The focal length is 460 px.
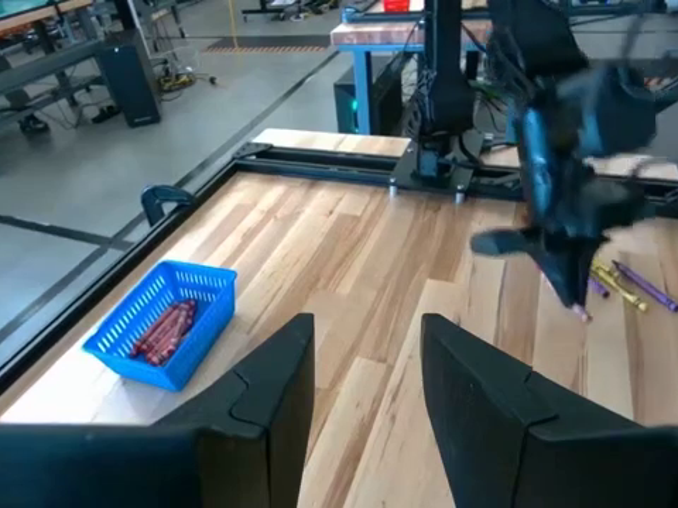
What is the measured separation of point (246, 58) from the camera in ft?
15.345

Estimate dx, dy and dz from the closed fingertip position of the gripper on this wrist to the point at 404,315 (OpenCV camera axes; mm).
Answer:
(69, 52, 430)

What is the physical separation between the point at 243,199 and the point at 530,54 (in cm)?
50.7

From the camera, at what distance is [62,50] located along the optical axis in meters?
3.231

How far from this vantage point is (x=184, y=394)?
1.578 feet

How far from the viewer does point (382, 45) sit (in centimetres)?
167.7

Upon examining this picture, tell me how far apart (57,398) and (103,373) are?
5.2 centimetres

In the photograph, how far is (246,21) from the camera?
581.1cm

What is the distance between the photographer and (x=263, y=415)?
0.196 ft

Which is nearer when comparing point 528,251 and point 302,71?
point 528,251

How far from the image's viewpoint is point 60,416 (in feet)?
1.551

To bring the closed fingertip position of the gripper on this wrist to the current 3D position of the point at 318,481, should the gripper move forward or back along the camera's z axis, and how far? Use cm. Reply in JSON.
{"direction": "forward", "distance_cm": 28.6}

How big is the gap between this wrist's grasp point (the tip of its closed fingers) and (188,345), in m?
0.410

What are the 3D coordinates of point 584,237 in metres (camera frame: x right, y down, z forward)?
(0.237, -0.016, 0.445)

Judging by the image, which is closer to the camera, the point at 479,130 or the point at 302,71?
the point at 479,130

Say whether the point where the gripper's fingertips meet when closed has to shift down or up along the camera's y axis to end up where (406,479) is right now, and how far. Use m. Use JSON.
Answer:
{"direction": "down", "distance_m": 0.173}

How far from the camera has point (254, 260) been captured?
65.2 centimetres

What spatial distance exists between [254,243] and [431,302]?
11.07 inches

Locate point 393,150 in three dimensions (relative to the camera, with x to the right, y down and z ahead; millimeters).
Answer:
(103, -197, 873)

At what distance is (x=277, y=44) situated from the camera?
16.483ft

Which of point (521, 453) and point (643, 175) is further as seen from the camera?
point (643, 175)

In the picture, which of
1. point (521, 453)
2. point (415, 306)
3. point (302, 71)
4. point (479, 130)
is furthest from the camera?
point (302, 71)

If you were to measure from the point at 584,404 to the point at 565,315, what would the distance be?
502mm

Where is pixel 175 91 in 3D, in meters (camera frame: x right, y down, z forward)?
(-1.482, -1.481, 4.120)

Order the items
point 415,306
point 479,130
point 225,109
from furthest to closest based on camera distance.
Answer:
point 225,109, point 479,130, point 415,306

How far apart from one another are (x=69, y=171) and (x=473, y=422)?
3.492 meters

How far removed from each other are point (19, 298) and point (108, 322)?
6.253 feet
